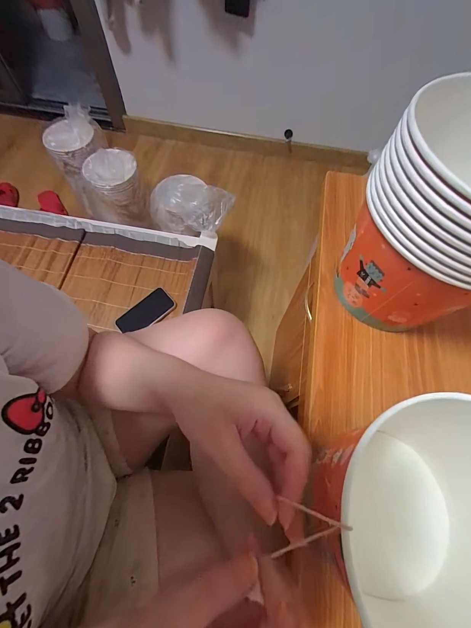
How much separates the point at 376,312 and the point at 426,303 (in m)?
0.055

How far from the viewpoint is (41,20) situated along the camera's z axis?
6.062 ft

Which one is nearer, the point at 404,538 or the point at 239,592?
the point at 239,592

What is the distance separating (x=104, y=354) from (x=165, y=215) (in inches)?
25.17

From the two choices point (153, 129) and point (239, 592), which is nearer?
point (239, 592)

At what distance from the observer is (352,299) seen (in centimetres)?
32.7

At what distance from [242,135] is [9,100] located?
1646 mm

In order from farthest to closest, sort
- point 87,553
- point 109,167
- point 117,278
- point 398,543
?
point 109,167 > point 117,278 > point 87,553 > point 398,543

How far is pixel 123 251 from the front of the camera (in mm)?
762

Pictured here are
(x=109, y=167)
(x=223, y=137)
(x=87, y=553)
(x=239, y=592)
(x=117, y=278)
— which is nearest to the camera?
(x=239, y=592)

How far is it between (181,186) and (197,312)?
0.460 metres

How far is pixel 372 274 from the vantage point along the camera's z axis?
272 mm

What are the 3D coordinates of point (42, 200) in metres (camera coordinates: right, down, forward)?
(-0.953, -0.560, 1.371)

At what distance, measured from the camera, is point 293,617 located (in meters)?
0.153

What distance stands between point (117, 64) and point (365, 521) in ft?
7.236

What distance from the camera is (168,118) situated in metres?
1.575

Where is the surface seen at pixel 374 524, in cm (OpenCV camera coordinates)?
(12.7, 19.3, 25.4)

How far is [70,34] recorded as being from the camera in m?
1.721

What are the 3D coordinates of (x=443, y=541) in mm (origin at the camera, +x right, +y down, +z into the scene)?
(174, 190, 231)

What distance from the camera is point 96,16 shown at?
1416mm

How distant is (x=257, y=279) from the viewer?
1207mm

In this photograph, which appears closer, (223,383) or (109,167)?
(223,383)

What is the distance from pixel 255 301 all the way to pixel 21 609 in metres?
1.056
